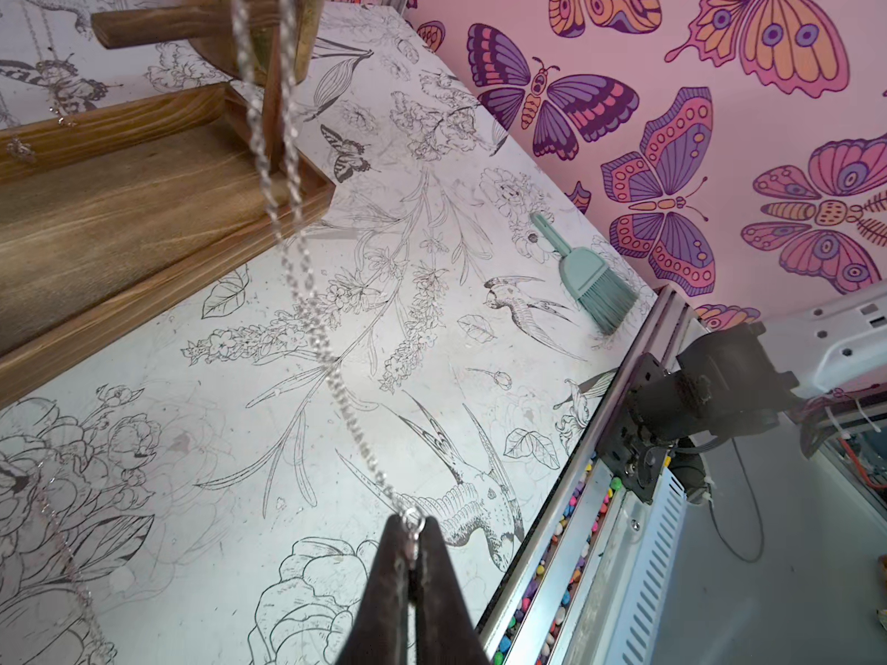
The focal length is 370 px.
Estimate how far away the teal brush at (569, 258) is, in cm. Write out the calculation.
Actual size: about 19.4 cm
Opposite edges: (530, 215), (623, 317)
Apparent size = sqrt((623 - 530)^2 + (317 - 215)^2) = 138 px
Depth = focal length * actual size / apparent size = 370 * 19.4 / 138 = 52.0 cm
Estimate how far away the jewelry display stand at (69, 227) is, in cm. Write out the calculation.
Actual size: about 17.0 cm
Opposite edges: (46, 121), (96, 351)
Apparent size = sqrt((96 - 46)^2 + (351 - 121)^2) = 235 px
Depth = focal length * actual size / apparent size = 370 * 17.0 / 235 = 26.8 cm
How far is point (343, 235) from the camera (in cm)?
39.5
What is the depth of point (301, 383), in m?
0.302
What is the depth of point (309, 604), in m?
0.237
